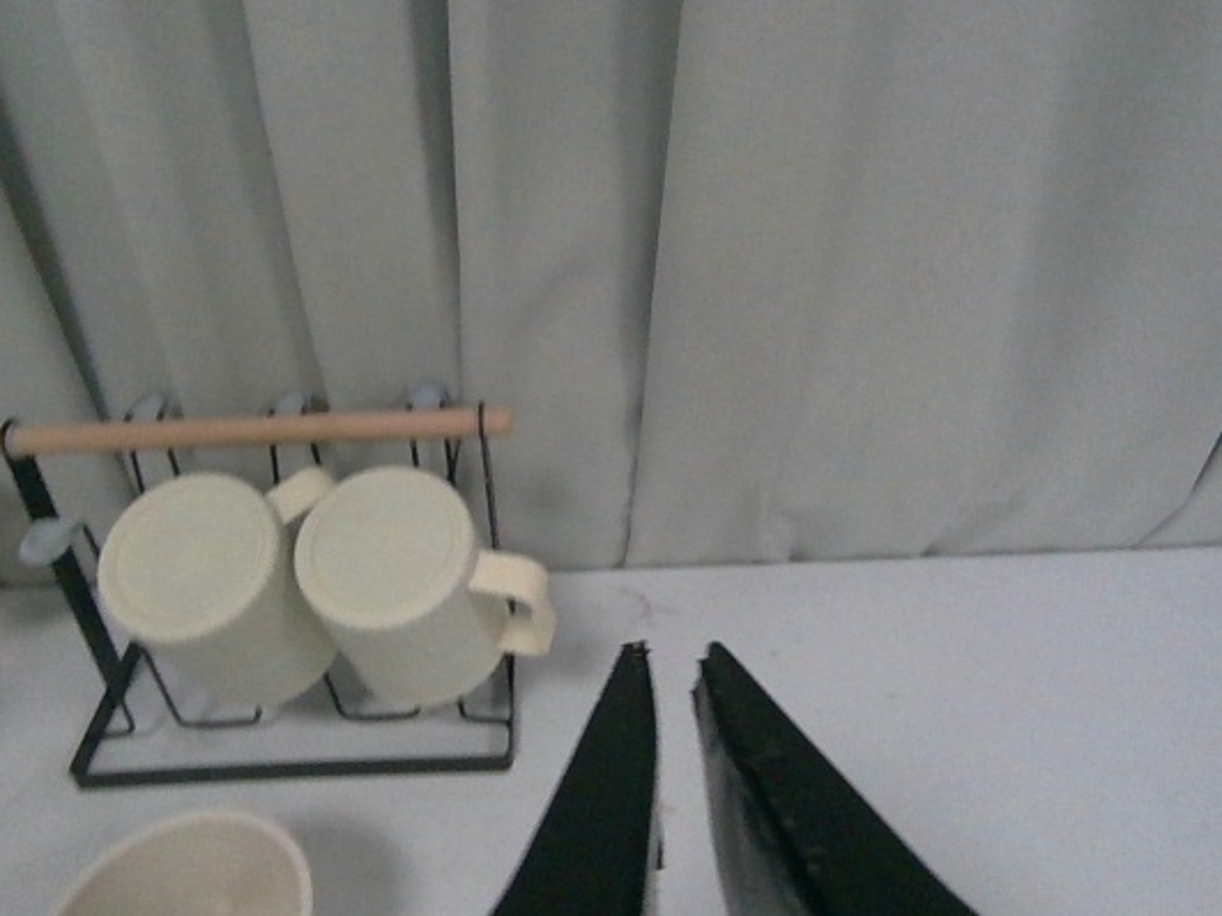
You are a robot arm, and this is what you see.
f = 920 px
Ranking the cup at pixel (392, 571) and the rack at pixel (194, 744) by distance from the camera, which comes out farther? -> The rack
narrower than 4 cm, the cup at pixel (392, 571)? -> No
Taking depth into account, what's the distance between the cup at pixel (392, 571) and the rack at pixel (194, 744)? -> 20.1 cm
